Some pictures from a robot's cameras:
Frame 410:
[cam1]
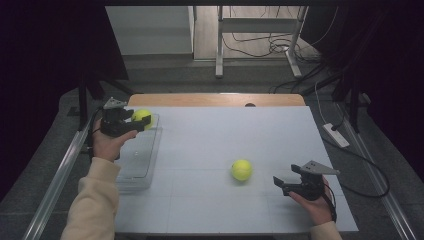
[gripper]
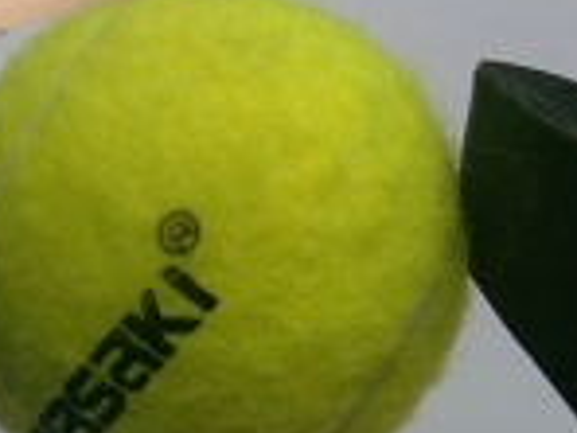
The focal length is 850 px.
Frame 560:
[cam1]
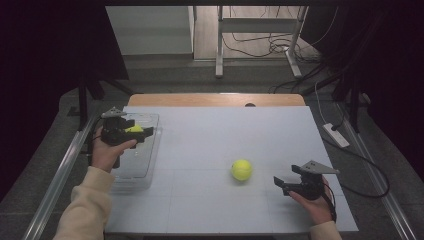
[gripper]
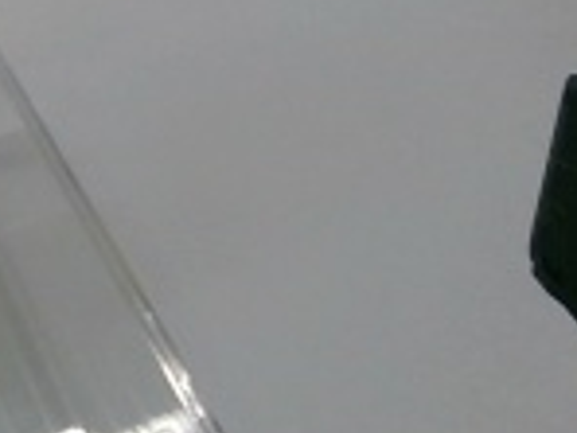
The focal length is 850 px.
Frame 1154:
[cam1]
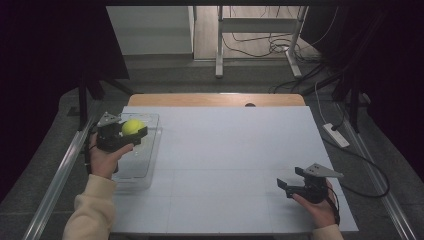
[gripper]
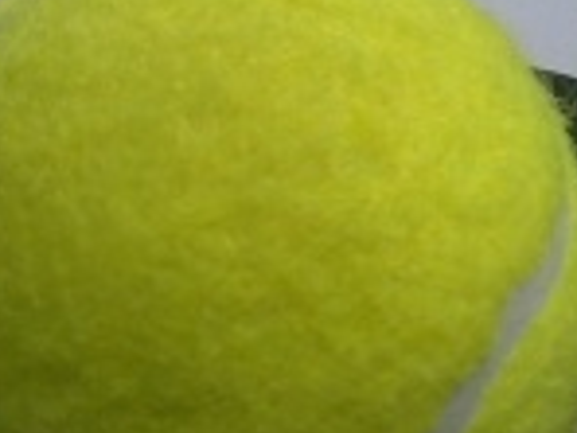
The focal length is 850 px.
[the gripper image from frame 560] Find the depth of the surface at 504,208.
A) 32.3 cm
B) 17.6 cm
A)
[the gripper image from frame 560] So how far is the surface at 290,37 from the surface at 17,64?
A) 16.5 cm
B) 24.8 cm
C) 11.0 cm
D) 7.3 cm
C)
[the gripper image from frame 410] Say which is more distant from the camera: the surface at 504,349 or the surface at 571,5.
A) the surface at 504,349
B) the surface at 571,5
B)
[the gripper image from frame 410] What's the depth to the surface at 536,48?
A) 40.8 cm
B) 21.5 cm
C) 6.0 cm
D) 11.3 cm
A)
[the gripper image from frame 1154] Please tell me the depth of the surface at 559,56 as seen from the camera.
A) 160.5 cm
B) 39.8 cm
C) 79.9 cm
B)
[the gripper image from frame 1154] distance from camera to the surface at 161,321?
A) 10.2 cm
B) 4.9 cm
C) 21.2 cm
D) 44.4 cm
B)
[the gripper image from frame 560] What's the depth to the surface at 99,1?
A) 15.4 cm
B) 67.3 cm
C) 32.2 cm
C)
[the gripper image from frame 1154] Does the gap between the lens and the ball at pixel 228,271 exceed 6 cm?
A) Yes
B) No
B)
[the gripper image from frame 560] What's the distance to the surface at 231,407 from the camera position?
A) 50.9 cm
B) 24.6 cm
B)
